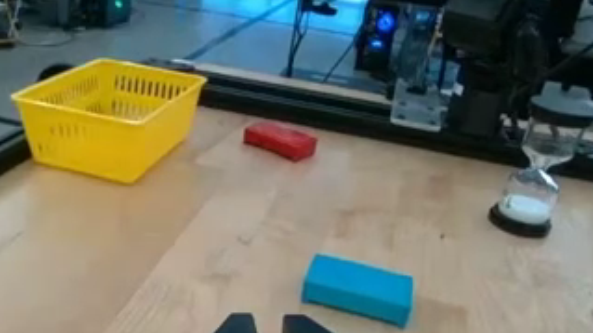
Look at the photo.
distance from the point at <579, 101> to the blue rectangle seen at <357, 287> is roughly 0.247m
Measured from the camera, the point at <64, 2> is 3.656m away.
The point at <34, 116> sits 0.445m from the camera.
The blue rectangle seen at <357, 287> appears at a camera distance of 0.352m.
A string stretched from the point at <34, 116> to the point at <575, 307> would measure 0.400m.
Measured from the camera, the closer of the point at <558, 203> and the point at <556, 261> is the point at <556, 261>.
